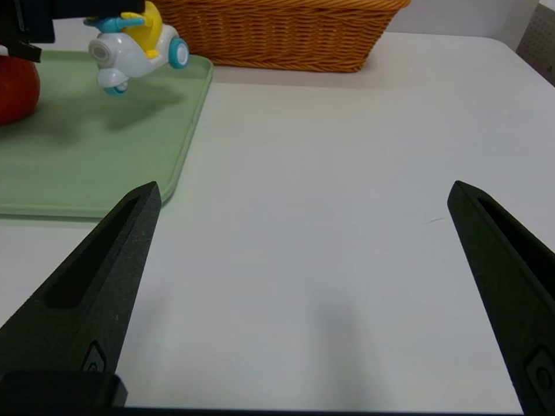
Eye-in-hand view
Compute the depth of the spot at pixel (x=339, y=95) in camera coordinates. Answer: 40.9 cm
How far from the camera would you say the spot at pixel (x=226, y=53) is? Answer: 44.1 cm
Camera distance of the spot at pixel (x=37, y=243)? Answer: 24.0 cm
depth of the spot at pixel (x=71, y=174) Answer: 28.9 cm
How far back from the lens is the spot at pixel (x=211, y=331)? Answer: 20.1 cm
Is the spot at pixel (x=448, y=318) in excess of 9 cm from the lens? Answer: Yes
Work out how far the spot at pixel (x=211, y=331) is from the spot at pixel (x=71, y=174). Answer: 17.8 cm
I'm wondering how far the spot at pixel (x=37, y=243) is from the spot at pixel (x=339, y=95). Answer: 31.3 cm
